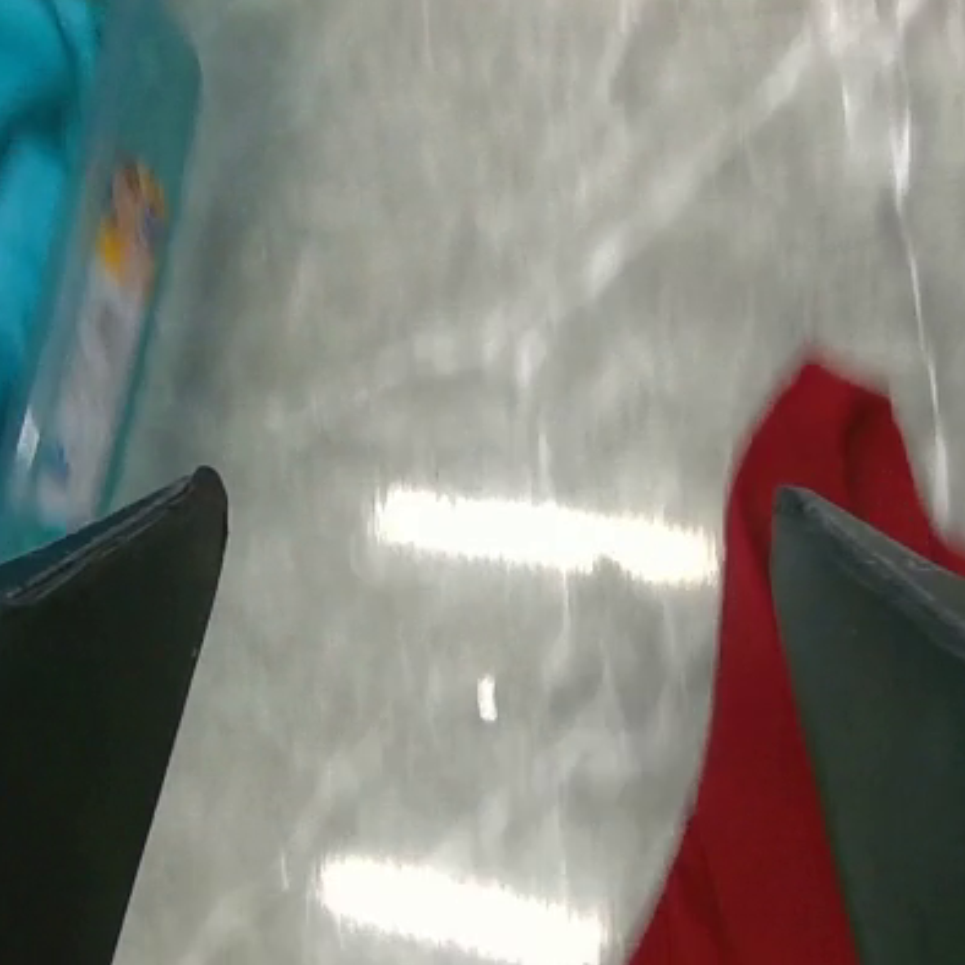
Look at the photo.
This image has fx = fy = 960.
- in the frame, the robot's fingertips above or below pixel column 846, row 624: above
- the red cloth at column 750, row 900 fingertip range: 21 cm
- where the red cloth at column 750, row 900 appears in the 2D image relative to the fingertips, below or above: below
